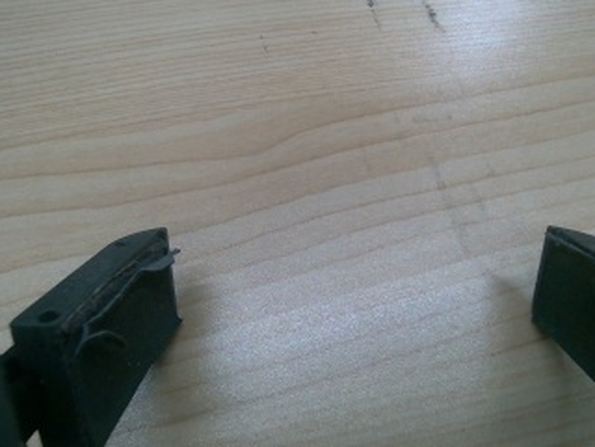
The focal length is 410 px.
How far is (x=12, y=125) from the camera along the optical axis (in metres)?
0.13

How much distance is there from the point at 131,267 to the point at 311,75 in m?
0.09

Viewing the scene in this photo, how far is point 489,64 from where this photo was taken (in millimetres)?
137

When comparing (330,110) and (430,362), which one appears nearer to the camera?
(430,362)

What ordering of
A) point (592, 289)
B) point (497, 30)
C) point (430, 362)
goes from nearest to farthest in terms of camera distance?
1. point (592, 289)
2. point (430, 362)
3. point (497, 30)

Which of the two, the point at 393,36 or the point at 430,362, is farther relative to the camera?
the point at 393,36

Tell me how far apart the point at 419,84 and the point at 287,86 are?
0.145ft

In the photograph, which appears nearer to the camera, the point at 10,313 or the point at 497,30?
the point at 10,313

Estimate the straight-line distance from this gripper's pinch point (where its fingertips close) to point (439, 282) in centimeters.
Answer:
2.6

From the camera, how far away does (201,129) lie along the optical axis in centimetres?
12.8

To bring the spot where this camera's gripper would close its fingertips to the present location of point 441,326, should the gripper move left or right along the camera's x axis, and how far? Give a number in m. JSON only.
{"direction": "right", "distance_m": 0.021}

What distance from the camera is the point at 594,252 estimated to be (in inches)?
2.78

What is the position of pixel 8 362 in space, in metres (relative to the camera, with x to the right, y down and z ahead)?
(-0.040, 0.019, 0.057)

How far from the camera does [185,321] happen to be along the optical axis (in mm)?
101

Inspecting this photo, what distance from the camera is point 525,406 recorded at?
0.09 metres

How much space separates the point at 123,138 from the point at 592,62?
160mm

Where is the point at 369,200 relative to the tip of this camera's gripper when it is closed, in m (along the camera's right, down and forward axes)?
(0.006, -0.014, 0.001)

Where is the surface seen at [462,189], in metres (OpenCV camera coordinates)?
(0.048, -0.010, 0.114)

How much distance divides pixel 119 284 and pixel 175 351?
3.3cm

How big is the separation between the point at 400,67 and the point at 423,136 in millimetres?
30

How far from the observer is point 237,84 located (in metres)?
0.14

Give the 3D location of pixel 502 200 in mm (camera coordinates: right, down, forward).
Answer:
(59, -7, 112)

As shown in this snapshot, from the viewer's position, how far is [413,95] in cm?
13.1

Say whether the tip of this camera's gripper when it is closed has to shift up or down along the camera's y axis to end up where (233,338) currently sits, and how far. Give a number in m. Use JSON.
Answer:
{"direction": "down", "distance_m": 0.020}

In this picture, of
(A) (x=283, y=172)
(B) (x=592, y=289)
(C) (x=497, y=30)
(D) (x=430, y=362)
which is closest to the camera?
(B) (x=592, y=289)

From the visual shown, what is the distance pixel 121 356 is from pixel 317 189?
67 millimetres

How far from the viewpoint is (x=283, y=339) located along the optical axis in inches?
3.84
